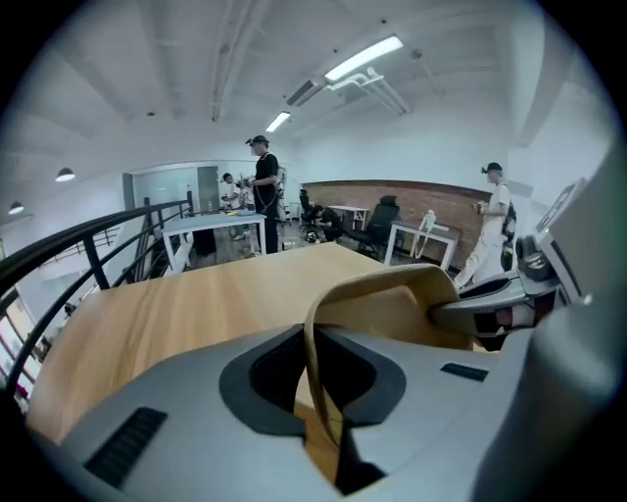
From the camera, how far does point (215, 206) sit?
449.1 cm

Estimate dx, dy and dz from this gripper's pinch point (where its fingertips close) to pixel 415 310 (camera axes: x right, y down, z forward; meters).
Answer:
(0.113, 0.013, 0.030)

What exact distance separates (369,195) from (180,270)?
142.44 inches

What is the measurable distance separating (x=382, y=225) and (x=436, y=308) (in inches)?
77.61

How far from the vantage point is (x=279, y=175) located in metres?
1.738

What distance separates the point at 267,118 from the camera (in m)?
3.271

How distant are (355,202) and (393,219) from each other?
153.1cm

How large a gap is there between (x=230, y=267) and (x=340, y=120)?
13.986 ft

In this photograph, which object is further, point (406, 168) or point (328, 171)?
point (328, 171)

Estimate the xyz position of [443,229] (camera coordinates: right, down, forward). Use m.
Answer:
(1.639, -0.274, 1.431)

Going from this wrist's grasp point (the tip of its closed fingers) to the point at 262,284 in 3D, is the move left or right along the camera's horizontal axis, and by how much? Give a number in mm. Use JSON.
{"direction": "left", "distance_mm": 145}

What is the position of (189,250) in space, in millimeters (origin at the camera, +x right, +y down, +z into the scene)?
(-2120, -32, 2205)

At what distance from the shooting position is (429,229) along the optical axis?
1.336 meters

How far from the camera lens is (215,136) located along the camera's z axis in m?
3.119

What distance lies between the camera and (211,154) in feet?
10.816

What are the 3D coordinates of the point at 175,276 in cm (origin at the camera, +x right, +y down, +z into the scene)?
(-46.1, 8.6, 40.6)

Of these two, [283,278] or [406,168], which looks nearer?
[283,278]

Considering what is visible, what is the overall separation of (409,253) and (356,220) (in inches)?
47.54

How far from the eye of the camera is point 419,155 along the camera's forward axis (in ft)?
6.117

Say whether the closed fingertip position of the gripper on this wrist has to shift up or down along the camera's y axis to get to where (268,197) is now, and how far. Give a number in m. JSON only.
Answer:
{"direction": "up", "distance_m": 0.756}

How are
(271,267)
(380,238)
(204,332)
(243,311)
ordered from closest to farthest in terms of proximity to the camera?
(204,332) < (243,311) < (271,267) < (380,238)

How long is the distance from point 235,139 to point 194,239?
3403mm

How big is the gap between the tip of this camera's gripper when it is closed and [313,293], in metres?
0.281

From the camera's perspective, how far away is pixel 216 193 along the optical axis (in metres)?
4.348

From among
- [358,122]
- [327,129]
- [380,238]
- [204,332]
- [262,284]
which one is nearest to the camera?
[204,332]

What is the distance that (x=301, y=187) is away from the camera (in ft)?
16.614

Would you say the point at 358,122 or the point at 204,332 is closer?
the point at 204,332
